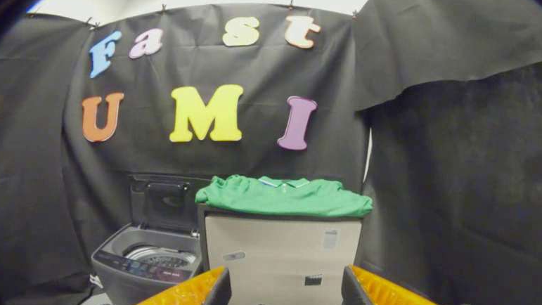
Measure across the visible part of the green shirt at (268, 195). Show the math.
Real size ≈ 41.5 cm
Edges: (197, 192), (371, 200)
Size in pixels = √((371 - 197)² + (200 - 192)²) = 174 px
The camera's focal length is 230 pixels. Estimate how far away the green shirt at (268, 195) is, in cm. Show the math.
Depth = focal length × real size / size in pixels = 230 × 41.5 / 174 = 54.9 cm
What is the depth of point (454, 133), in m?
0.513
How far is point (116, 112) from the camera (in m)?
0.899
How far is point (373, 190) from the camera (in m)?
1.049
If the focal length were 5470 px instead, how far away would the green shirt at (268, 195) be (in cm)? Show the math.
Depth = focal length × real size / size in pixels = 5470 × 41.5 / 174 = 1304.6 cm
